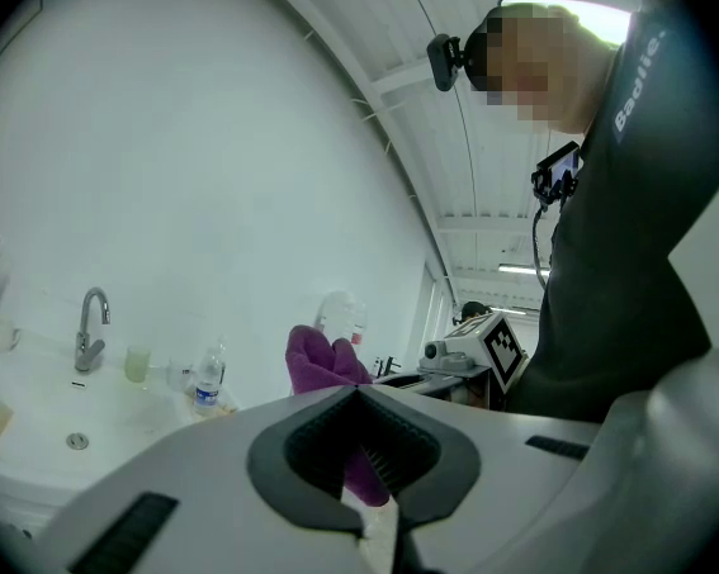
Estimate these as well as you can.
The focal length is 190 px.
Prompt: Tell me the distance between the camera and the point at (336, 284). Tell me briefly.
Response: Somewhere near 1.19 metres.

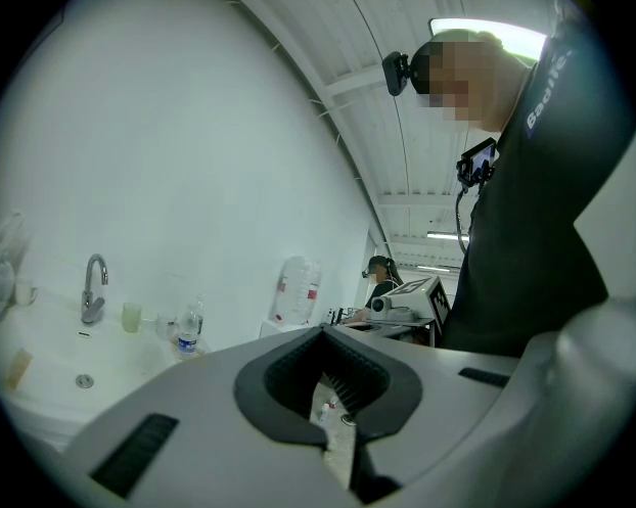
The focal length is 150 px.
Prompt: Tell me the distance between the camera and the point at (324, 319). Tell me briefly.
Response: Somewhere near 1.64 metres.

